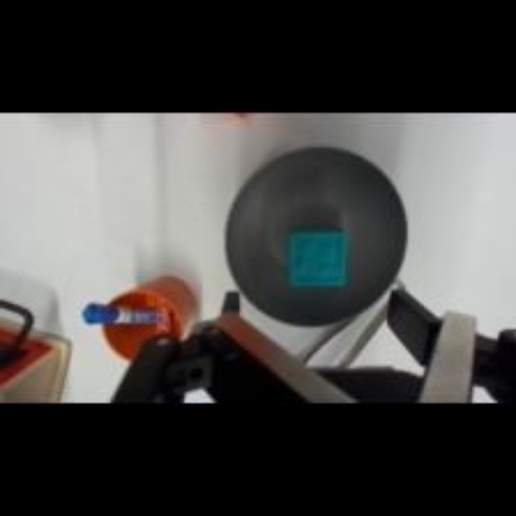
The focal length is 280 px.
[request] i wonder if the blue cube is wider than 7.4 cm
Yes or no?
[reply] No
[request] i need the depth for the blue cube
(Unit: centimeters)
[reply] 27.9 cm
[request] what depth is the grey bowl at
(Unit: centimeters)
[reply] 30.1 cm
[request] What is the true 3D distance from the grey bowl at (x=256, y=208) to the blue cube at (x=314, y=259)? (Unit: centimeters)
[reply] 8.3 cm
